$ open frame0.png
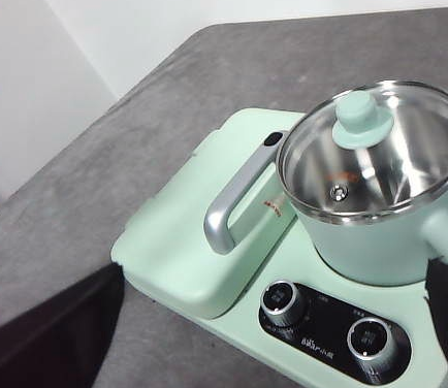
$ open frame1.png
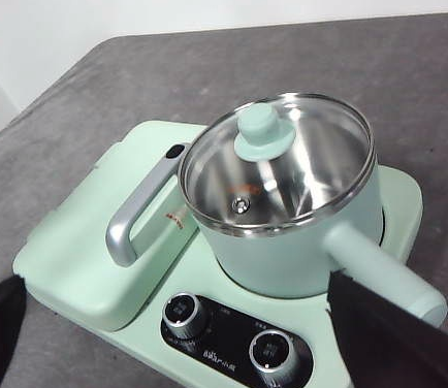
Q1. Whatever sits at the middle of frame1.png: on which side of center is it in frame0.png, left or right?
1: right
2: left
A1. 1: right

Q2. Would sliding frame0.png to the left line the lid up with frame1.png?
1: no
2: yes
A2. 2: yes

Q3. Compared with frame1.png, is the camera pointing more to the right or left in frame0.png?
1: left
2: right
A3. 1: left

